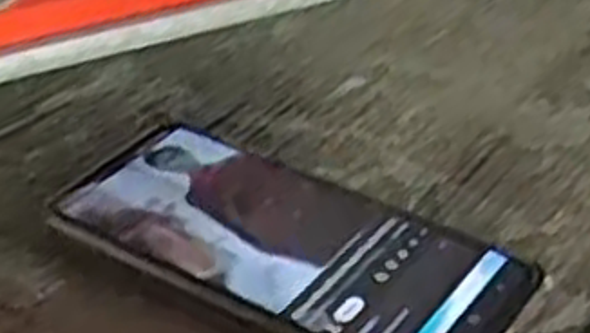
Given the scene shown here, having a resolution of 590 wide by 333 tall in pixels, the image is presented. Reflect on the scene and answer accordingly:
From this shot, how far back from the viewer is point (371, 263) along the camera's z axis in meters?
0.387

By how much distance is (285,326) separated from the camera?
364 millimetres

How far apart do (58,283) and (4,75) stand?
0.282ft

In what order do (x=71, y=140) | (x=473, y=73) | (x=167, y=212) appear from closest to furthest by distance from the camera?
(x=167, y=212) < (x=71, y=140) < (x=473, y=73)

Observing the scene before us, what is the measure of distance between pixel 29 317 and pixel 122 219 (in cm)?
4.9

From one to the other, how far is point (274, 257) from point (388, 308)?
0.140ft

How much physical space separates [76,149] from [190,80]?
6.8 centimetres

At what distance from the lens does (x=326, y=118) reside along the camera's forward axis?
48.6 centimetres

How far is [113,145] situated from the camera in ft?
1.528

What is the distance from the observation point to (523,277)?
383mm

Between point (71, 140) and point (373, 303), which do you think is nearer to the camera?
point (373, 303)

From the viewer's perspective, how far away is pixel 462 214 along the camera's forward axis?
43.2 centimetres

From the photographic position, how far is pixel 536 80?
517mm

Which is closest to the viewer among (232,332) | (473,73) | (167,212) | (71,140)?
(232,332)

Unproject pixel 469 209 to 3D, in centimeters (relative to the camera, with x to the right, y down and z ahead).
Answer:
(6.5, 1.6, 43.6)

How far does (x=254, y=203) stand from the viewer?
41.6 centimetres

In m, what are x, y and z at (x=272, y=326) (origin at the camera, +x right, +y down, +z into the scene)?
(-0.007, 0.050, 0.365)

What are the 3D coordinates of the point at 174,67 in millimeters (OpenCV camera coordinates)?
(-53, -44, 518)

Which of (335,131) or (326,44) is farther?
(326,44)

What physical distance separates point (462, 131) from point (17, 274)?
189mm

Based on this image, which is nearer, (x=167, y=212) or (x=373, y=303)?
(x=373, y=303)

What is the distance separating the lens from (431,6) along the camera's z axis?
576 millimetres

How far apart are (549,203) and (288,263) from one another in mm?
110
